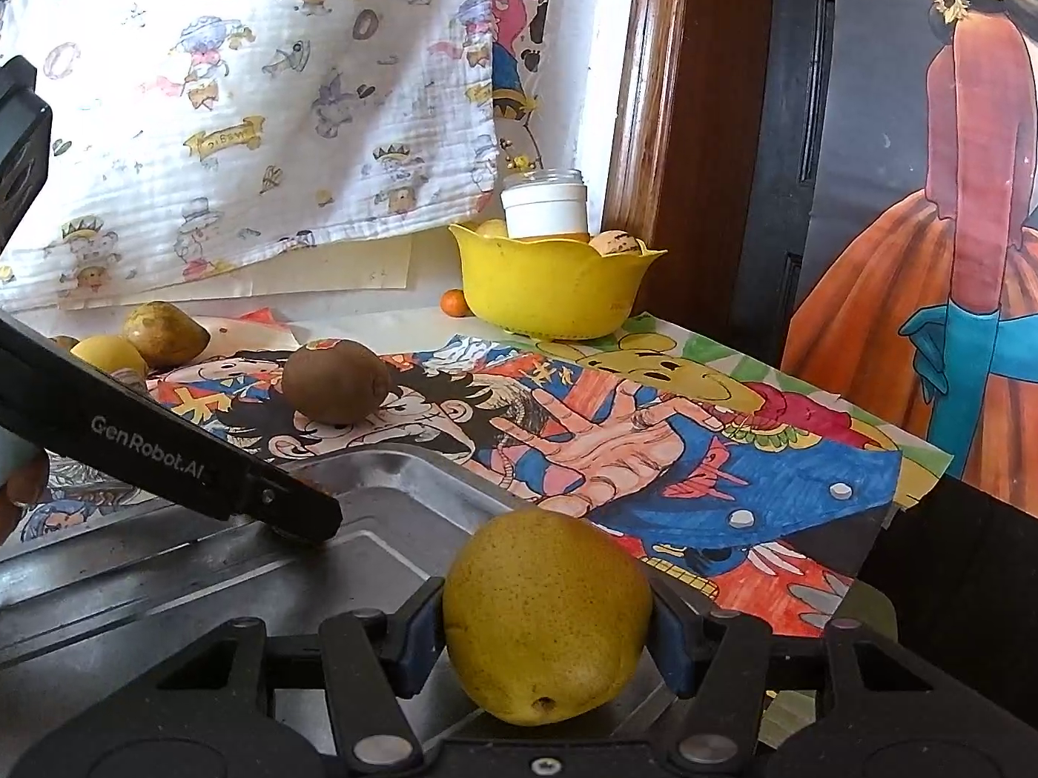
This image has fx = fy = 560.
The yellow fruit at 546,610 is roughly 4.6 cm across.
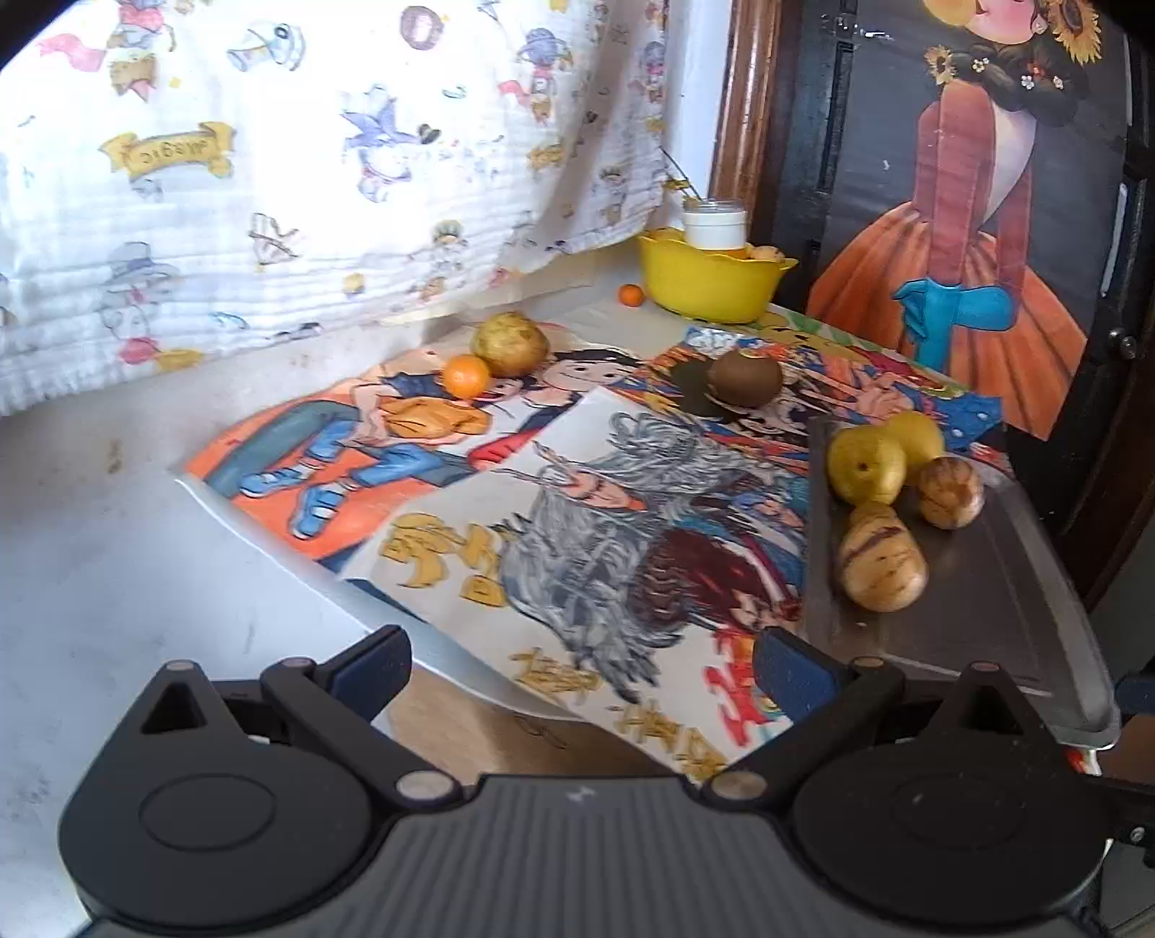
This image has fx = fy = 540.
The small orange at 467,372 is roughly 3.4 cm across.
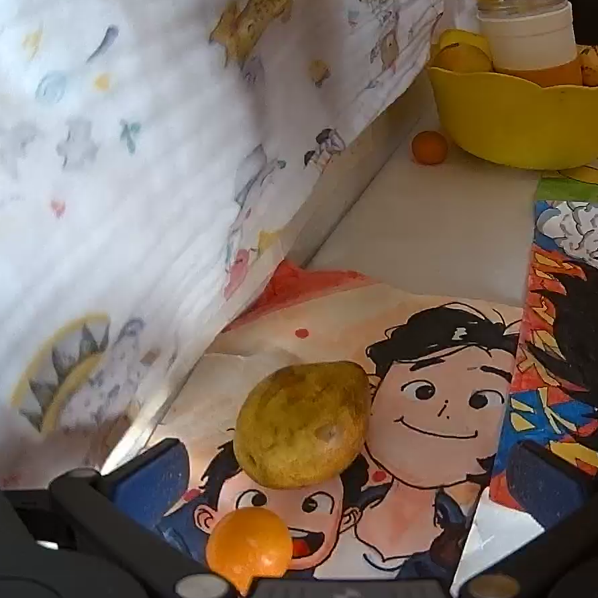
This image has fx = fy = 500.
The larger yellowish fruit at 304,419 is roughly 5.5 cm across.
